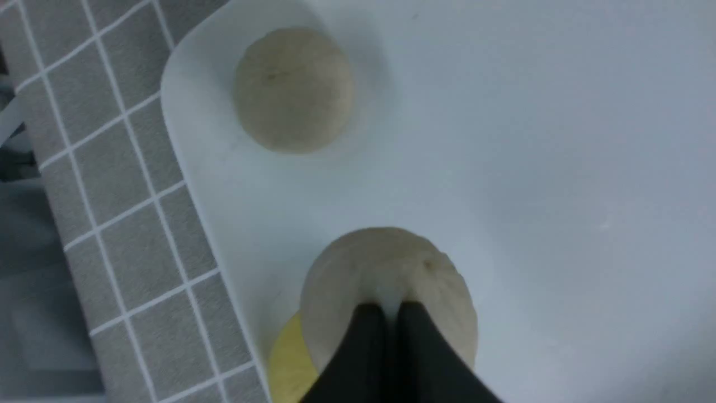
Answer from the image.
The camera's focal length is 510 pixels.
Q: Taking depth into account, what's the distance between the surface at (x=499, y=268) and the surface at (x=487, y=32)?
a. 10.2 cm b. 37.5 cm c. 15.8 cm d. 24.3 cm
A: a. 10.2 cm
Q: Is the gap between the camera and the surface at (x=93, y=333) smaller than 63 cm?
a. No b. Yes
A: b. Yes
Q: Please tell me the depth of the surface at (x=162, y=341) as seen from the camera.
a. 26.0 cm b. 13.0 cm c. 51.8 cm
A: a. 26.0 cm
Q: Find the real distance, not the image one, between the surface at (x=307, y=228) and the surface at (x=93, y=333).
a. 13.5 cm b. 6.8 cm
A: a. 13.5 cm
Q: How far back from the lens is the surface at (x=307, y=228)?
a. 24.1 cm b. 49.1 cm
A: a. 24.1 cm
